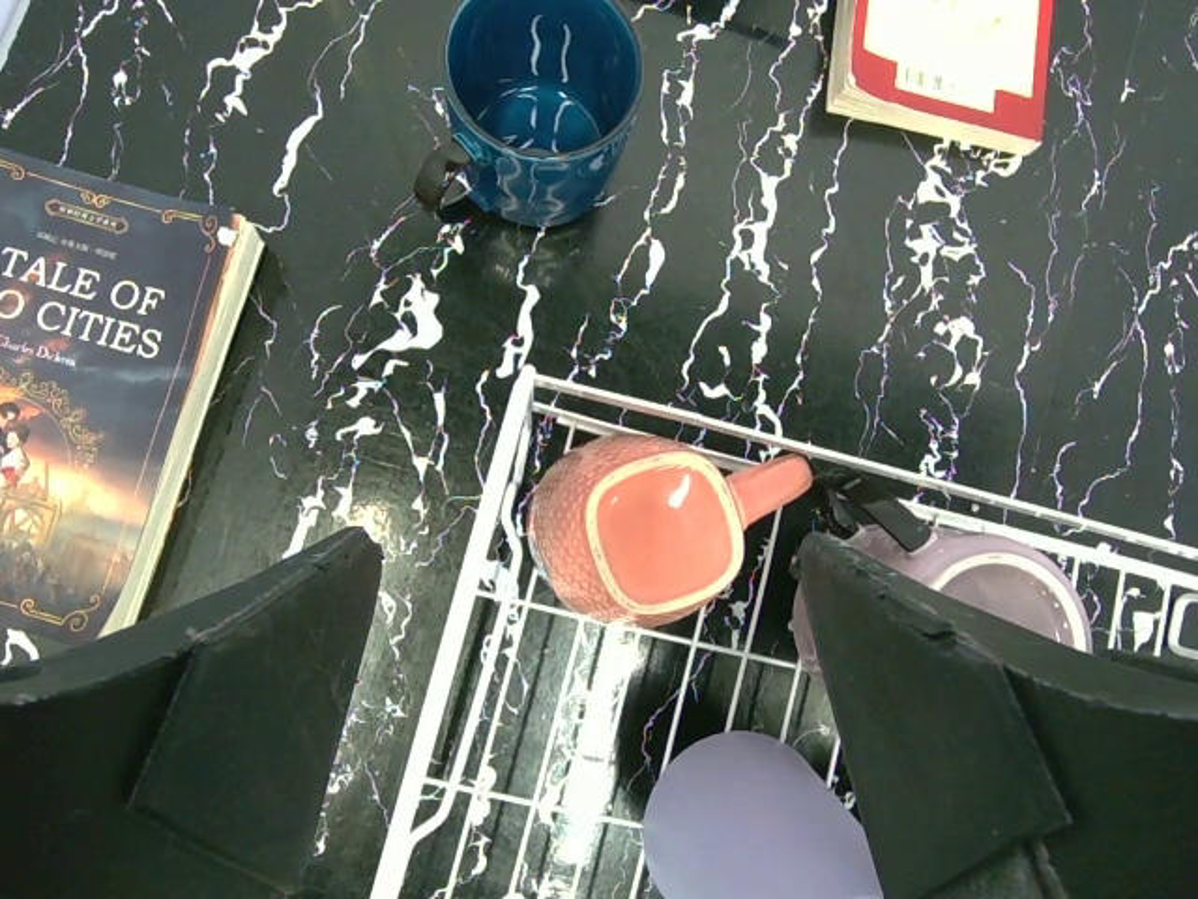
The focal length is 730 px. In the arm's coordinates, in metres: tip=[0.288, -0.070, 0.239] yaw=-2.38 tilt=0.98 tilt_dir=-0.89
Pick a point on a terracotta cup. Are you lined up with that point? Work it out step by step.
Terracotta cup: pixel (639, 523)
Going straight down, the gripper lands at: (556, 546)
Gap right in the picture: about 0.025 m
Gap up in the picture: about 0.008 m
Picture right, in the arm's axes = (cos(yaw), sin(yaw)) = (cos(-2.38), sin(-2.38)) = (-0.724, -0.690)
Picture up, in the arm's axes = (-sin(yaw), cos(yaw)) = (0.690, -0.724)
Move = gap right * picture right + gap up * picture up = 0.025 * (-0.724, -0.690) + 0.008 * (0.690, -0.724) = (-0.013, -0.023) m
New position = tip + move = (0.288, -0.070) + (-0.013, -0.023) = (0.275, -0.093) m
Length of the move = sqrt((-0.013)^2 + (-0.023)^2) = 0.026 m
Lined up (within 0.02 m)? 0.026 >= 0.02, so no
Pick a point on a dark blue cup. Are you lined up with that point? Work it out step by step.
Dark blue cup: pixel (543, 73)
Going straight down, the gripper lands at: (556, 546)
Gap right in the picture: about -0.005 m
Gap up in the picture: about 0.240 m
Picture right, in the arm's axes = (cos(yaw), sin(yaw)) = (cos(-2.38), sin(-2.38)) = (-0.724, -0.690)
Picture up, in the arm's axes = (-sin(yaw), cos(yaw)) = (0.690, -0.724)
Move = gap right * picture right + gap up * picture up = -0.005 * (-0.724, -0.690) + 0.240 * (0.690, -0.724) = (0.169, -0.170) m
New position = tip + move = (0.288, -0.070) + (0.169, -0.170) = (0.457, -0.240) m
Length of the move = sqrt(0.169^2 + (-0.170)^2) = 0.240 m
Lined up (within 0.02 m)? 0.240 >= 0.02, so no
